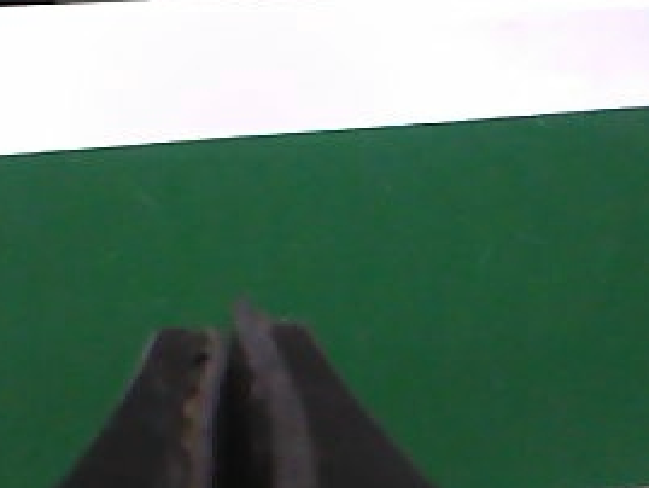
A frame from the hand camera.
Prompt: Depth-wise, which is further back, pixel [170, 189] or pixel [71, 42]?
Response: pixel [71, 42]

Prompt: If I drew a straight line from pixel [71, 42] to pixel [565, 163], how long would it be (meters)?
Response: 0.245

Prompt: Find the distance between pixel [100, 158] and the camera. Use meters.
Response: 0.388

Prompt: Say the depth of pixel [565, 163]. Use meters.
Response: 0.413

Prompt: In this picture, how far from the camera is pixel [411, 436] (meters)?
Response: 0.329

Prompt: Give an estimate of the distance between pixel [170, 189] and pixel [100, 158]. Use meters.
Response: 0.027

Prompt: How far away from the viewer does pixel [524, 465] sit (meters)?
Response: 0.326

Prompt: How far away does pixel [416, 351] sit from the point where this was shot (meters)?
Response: 0.349

